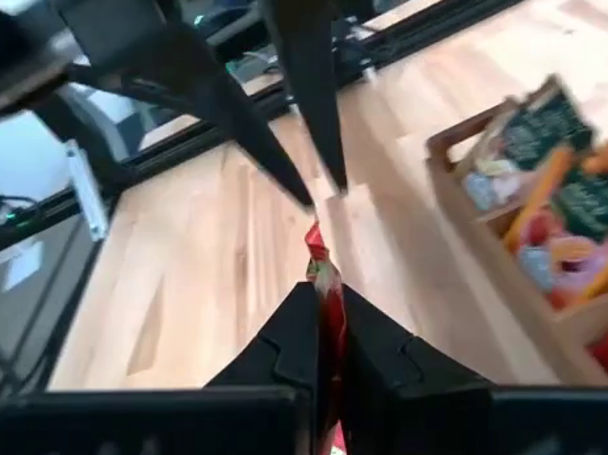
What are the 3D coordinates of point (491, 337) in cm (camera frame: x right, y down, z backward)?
(11.5, 6.8, -26.7)

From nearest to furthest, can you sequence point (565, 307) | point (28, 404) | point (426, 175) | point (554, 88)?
point (28, 404), point (565, 307), point (554, 88), point (426, 175)

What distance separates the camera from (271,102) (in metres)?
0.599

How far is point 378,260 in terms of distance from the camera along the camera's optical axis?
1.142 ft

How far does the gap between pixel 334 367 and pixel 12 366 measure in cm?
247.1

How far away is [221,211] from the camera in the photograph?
50.0 cm

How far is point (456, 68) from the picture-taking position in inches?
19.54

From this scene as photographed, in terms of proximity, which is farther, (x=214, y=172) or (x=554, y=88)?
(x=214, y=172)

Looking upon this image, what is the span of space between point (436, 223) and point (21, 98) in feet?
0.971

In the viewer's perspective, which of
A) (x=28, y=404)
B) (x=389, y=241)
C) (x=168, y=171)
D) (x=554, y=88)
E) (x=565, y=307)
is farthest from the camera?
(x=168, y=171)

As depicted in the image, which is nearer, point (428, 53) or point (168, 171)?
point (428, 53)

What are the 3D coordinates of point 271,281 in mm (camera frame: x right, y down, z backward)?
(-30, 48, -383)

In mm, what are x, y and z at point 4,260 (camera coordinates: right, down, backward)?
(-2094, 230, -2856)

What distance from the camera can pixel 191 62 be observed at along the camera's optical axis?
0.117m

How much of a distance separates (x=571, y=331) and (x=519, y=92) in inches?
11.45

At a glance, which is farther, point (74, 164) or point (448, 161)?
point (74, 164)

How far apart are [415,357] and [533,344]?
22.5 centimetres

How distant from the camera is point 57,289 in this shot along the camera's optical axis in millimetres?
2330

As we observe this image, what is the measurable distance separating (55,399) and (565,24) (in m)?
0.573

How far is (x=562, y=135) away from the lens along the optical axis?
0.259m

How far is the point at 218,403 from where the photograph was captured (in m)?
0.034

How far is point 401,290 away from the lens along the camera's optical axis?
319mm

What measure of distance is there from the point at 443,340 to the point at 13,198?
2.450 feet
